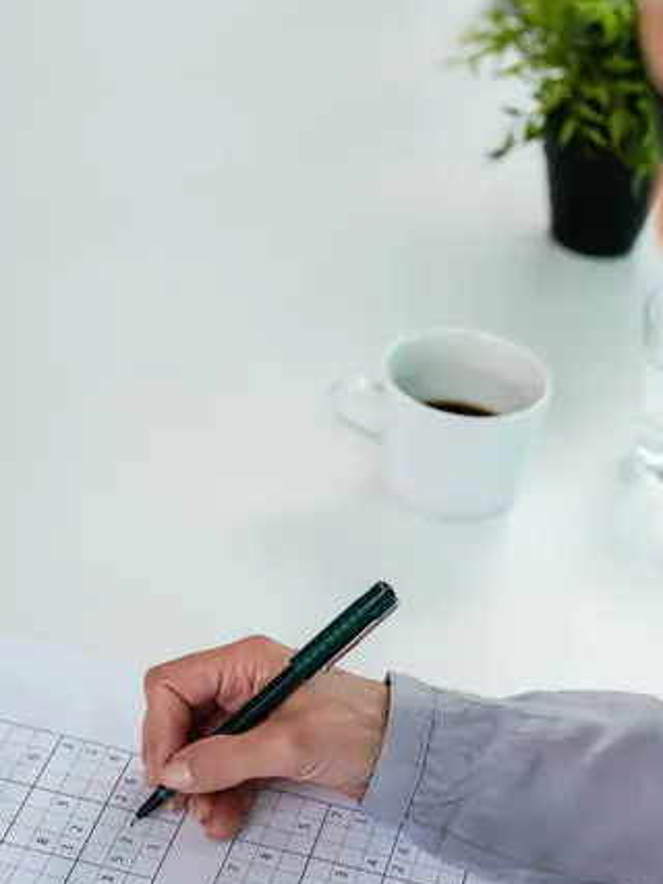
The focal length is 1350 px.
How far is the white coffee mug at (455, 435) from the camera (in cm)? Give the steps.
Edges: (331, 398), (550, 398)
True span ≈ 15.5 cm
Span in the image = 550 − 331 = 219 px
Depth = focal length × true span ÷ span in the image = 1350 × 15.5 ÷ 219 = 95.5 cm
